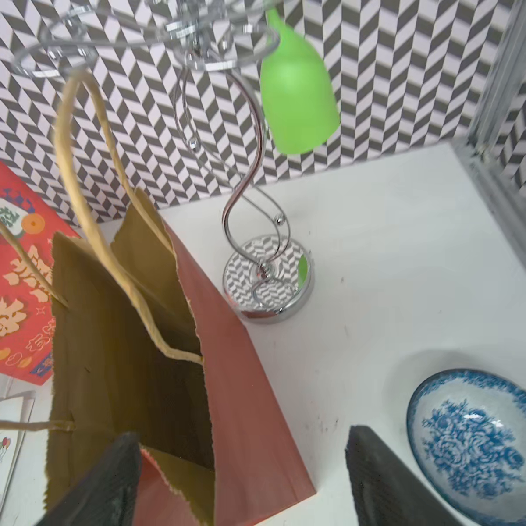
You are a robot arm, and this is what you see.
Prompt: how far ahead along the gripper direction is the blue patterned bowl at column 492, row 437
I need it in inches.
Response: 5.0 inches.

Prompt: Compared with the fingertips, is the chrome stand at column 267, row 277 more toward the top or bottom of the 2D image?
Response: Top.

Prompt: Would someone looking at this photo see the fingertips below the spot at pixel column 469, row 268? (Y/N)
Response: Y.

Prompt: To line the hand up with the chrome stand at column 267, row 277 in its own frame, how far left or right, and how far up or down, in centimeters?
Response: Right by 5.8 centimeters, down by 11.3 centimeters.

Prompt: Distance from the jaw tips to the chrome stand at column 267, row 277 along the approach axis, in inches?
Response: 13.1 inches.

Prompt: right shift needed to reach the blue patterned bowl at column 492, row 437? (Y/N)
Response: Y.

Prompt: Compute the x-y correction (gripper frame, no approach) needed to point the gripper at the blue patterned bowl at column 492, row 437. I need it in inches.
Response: Right by 9.9 inches, down by 6.6 inches.

